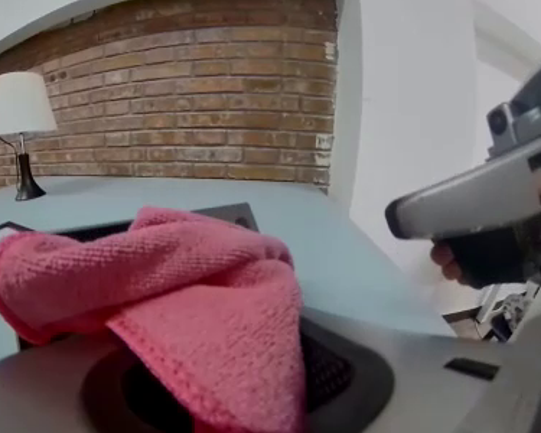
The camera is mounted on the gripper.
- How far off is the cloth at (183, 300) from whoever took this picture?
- 7.2 cm.
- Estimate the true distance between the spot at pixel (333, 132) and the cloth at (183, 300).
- 73.5 cm.
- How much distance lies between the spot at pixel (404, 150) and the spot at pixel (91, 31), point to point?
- 111.8 cm.
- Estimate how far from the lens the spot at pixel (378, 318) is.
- 20.4 cm.
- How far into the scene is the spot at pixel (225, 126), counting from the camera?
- 65.6 cm.
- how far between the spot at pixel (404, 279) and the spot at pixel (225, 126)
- 62.3 cm.
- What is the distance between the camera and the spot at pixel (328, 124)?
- 68.4 cm.
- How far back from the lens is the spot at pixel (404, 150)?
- 54.2 cm.
